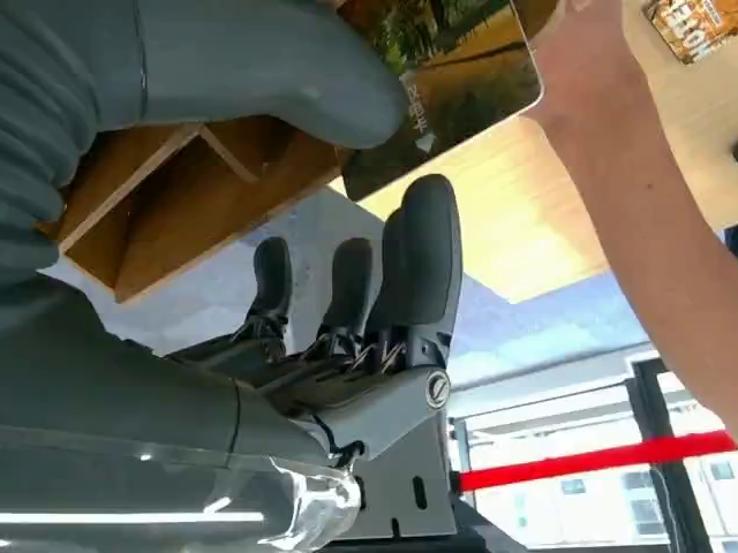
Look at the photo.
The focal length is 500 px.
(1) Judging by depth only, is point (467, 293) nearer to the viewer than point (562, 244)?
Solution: no
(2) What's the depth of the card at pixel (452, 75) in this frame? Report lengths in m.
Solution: 0.112
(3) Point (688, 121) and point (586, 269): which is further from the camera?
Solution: point (586, 269)
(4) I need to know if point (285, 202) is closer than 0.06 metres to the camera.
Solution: no
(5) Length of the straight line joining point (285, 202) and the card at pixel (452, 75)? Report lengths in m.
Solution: 0.059
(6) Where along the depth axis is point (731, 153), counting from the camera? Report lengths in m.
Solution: 0.359
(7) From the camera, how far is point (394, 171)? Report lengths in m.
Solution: 0.121
